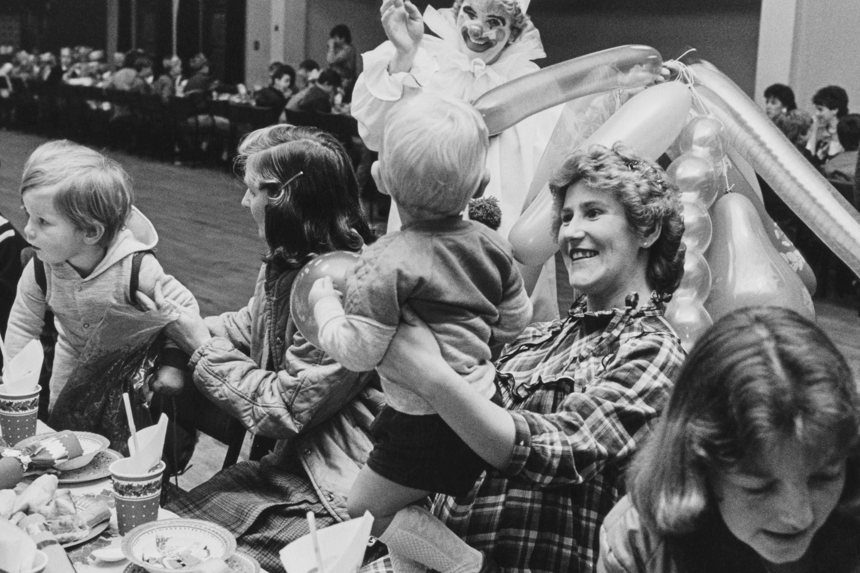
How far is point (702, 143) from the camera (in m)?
2.37
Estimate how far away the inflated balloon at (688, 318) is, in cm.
204.7
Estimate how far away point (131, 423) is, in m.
1.52
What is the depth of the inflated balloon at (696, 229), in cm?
219.9
